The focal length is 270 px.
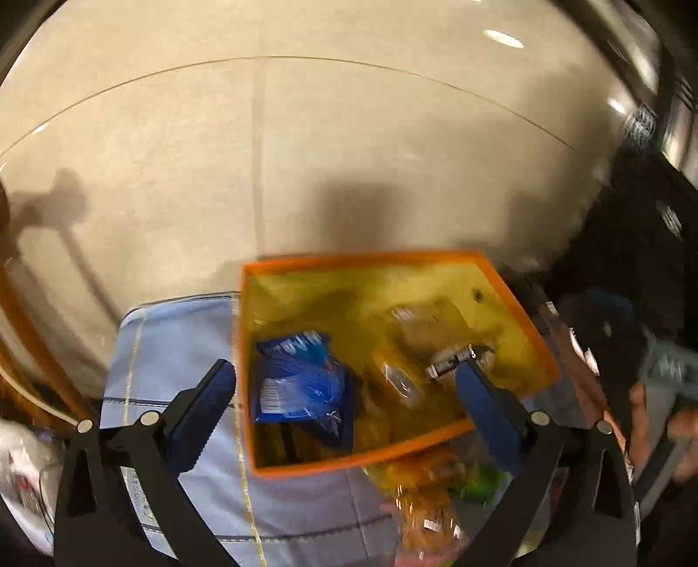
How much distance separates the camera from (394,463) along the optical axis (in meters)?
0.231

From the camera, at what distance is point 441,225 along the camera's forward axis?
34.4 centimetres

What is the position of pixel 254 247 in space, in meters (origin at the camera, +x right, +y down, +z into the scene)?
(-0.111, -0.052, 0.313)

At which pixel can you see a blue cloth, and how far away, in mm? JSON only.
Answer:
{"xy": [175, 340], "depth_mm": 314}

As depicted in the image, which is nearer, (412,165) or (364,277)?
(412,165)

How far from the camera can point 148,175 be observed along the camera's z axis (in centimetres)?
21.4

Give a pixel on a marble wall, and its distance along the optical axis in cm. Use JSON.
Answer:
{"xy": [306, 153], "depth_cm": 24.5}

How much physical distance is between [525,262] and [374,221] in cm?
34.1

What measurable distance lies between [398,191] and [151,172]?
28.3cm

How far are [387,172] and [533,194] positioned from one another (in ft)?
0.835

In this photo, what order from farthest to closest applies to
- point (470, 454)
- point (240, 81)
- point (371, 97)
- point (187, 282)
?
point (187, 282) > point (470, 454) > point (371, 97) > point (240, 81)

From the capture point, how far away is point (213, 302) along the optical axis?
0.360 metres

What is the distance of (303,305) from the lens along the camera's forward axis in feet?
1.139

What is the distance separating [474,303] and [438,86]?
1.004ft

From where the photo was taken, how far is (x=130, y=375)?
0.865ft

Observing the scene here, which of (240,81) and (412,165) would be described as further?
(412,165)

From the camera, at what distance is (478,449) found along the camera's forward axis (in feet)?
0.884

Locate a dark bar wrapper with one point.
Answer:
(454, 360)

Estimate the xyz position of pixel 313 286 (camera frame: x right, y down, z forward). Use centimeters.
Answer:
(-3.9, -0.3, 33.0)

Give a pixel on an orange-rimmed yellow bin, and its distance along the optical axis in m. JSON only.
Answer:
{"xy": [362, 258], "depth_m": 0.323}

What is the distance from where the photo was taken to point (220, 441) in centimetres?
24.2
